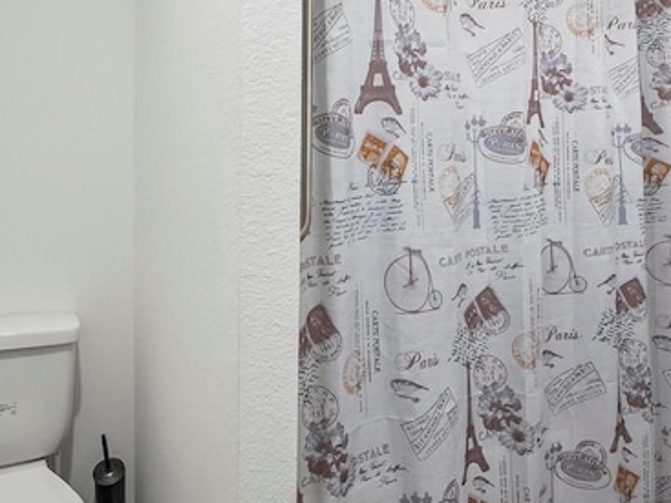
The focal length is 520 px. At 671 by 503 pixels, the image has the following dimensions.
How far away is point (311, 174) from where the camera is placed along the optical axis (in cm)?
123

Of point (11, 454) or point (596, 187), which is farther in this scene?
point (596, 187)

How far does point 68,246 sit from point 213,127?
91 centimetres

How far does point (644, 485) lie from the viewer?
190cm

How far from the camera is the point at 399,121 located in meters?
1.31

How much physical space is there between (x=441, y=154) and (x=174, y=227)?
71cm

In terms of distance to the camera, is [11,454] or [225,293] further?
[11,454]

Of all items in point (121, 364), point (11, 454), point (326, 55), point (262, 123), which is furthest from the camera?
point (121, 364)

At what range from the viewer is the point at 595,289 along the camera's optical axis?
1.77m

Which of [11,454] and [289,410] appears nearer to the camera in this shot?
[289,410]

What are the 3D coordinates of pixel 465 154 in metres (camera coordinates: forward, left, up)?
(1.44, -0.33, 0.26)

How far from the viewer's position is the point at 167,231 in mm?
1318

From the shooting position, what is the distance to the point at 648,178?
196 centimetres

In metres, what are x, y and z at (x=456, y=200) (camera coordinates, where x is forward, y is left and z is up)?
(1.44, -0.30, 0.14)

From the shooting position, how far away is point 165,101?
1.29 meters

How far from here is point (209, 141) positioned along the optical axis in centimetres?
99

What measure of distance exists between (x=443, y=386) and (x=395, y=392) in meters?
0.13

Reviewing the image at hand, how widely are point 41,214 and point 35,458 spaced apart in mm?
725

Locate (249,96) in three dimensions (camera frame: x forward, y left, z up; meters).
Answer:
(0.84, 0.15, 0.26)

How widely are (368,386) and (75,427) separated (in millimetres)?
1017

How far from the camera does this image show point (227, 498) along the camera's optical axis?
3.19 feet

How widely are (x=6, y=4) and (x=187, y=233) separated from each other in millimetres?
1000

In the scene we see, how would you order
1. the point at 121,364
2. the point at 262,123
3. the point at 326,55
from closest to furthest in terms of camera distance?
the point at 262,123 < the point at 326,55 < the point at 121,364
